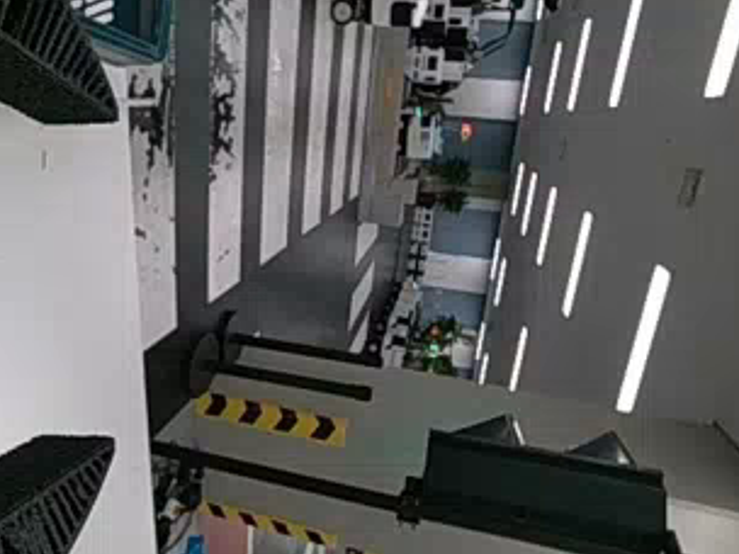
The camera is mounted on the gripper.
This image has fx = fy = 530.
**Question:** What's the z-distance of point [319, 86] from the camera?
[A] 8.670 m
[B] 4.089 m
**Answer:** [B]

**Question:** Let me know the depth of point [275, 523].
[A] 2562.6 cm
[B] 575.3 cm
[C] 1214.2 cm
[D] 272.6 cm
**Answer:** [D]

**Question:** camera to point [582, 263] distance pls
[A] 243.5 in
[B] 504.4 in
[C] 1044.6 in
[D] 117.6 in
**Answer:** [A]

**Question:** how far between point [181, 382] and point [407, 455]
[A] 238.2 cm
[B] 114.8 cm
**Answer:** [B]

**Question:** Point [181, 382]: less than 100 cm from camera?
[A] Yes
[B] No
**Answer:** [B]

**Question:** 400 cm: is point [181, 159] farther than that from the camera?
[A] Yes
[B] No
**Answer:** [B]

